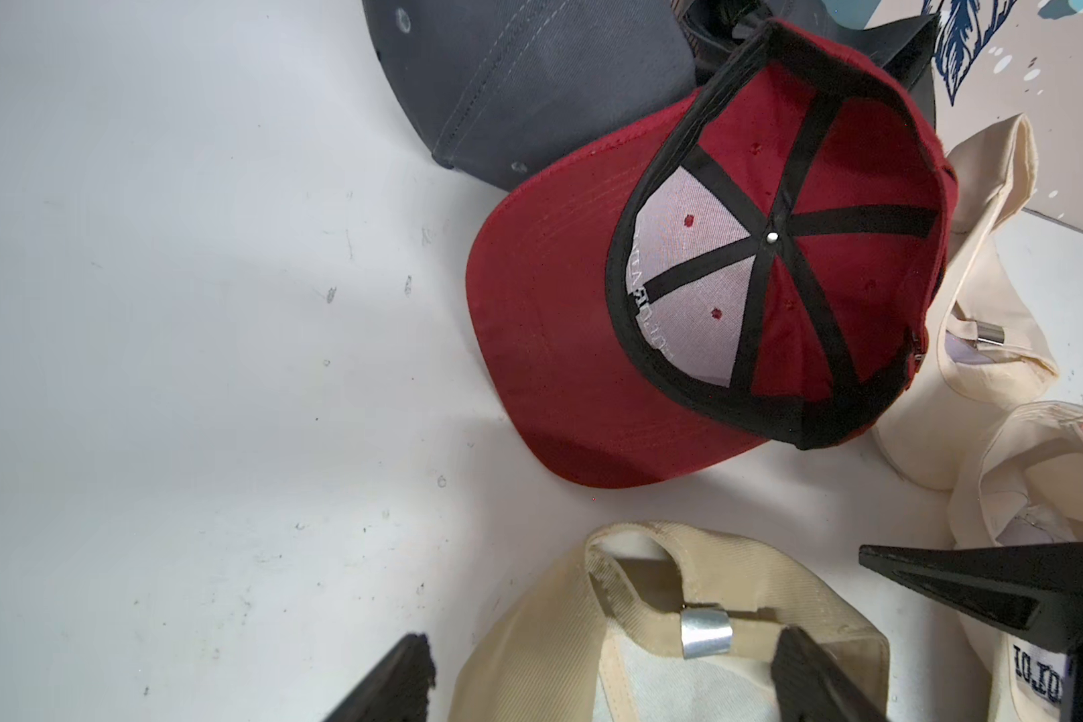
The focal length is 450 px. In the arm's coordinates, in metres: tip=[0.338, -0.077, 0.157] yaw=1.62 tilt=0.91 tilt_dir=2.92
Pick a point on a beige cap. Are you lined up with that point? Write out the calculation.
Beige cap: pixel (616, 694)
Spot straight below the gripper: (501, 619)
Gap right in the picture ≈ 0.059 m
Gap up in the picture ≈ -0.033 m
Picture right, in the arm's axes = (cos(yaw), sin(yaw)) = (cos(1.62), sin(1.62)) = (-0.049, 0.999)
Picture up, in the arm's axes = (-sin(yaw), cos(yaw)) = (-0.999, -0.049)
Move = gap right · picture right + gap up · picture up = 0.059 · (-0.049, 0.999) + (-0.033) · (-0.999, -0.049) = (0.030, 0.061) m
Target = tip + move = (0.338, -0.077) + (0.030, 0.061) = (0.368, -0.016) m
Distance to move = √(0.030² + 0.061²) = 0.068 m
Lined up (within 0.02 m)? 0.068 ≥ 0.02, so no
